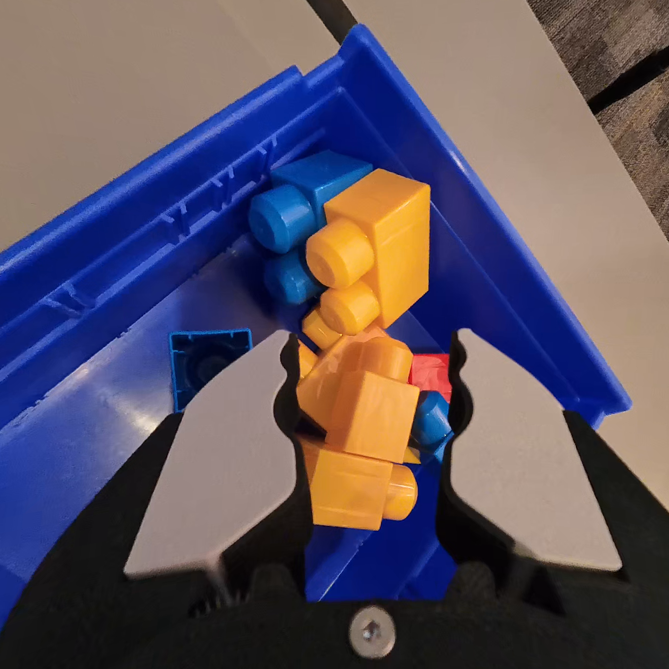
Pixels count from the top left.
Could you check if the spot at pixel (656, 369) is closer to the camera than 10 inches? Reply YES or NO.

NO.

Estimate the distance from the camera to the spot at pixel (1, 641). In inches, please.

2.2

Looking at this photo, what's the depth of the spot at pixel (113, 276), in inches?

6.4

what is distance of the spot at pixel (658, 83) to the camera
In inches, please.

59.6

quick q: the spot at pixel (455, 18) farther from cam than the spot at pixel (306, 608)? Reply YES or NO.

YES.

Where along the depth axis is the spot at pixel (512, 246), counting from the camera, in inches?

6.7

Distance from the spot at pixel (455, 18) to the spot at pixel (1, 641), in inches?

15.5

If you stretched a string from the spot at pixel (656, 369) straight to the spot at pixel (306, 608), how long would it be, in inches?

16.9

